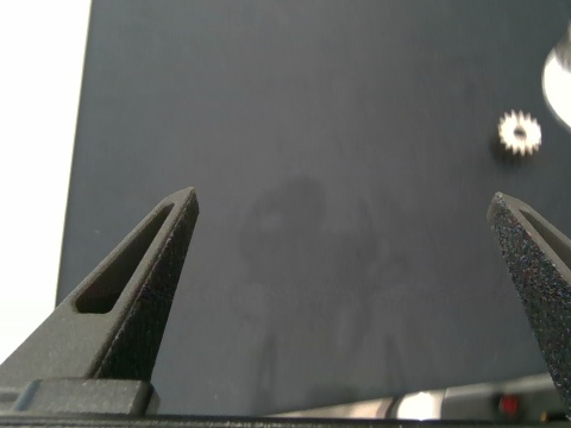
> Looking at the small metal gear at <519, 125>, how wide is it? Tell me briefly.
For the small metal gear at <519, 125>, the width is 41 mm.
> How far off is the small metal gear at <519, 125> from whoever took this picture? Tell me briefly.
In camera coordinates, the small metal gear at <519, 125> has a depth of 389 mm.
